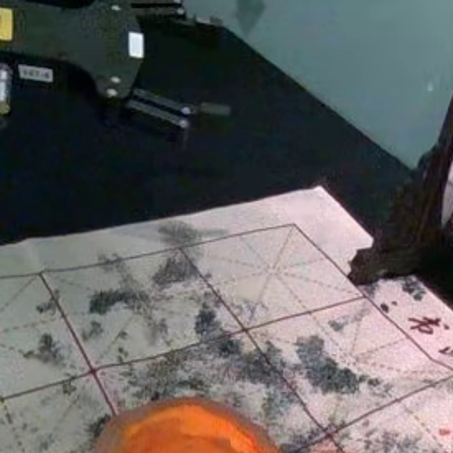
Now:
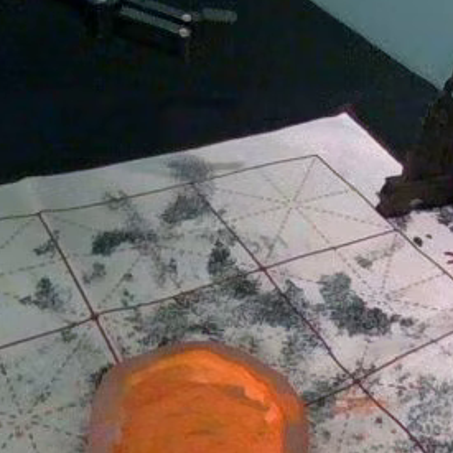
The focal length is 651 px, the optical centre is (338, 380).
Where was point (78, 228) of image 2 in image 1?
[76, 287]
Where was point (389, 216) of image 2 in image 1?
[359, 284]
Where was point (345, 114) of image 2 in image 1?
[320, 187]
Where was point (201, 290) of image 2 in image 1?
[189, 349]
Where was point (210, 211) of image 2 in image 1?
[197, 275]
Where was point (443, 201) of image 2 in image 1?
[408, 271]
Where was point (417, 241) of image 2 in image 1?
[384, 307]
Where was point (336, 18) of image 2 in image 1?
[313, 95]
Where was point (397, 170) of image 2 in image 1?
[367, 242]
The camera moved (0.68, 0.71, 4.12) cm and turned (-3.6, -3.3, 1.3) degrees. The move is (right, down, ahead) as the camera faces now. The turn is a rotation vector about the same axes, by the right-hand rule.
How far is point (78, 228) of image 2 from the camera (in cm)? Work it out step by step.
Same point in image 1: (76, 287)
Lens distortion: small
With the camera's turn undone = (76, 287) rotated by (3.6, 3.3, -1.3) degrees = (114, 253)
Parallax in x = 114 - 78 = 36 px
Pixels from centre = 114 - 338 = -224 px
Depth = (focal length * move right - pixels from centre * move ahead) / parallax = (651 * 0.68 - (-224) * 4.12) / 36 = (442.68 - (-922.88)) / 36 = 1365.56 / 36 = 37.9 cm
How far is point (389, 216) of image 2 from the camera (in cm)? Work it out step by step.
Same point in image 1: (359, 284)
Lens distortion: small
With the camera's turn undone = (359, 284) rotated by (3.6, 3.3, -1.3) degrees = (394, 240)
Parallax in y = 240 - 216 = 24 px
Pixels from centre = 240 - 380 = -140 px
Depth = (focal length * move down - pixels from centre * move ahead) / parallax = (651 * 0.71 - (-140) * 4.12) / 24 = (462.21 - (-576.8)) / 24 = 1039.01 / 24 = 43.3 cm
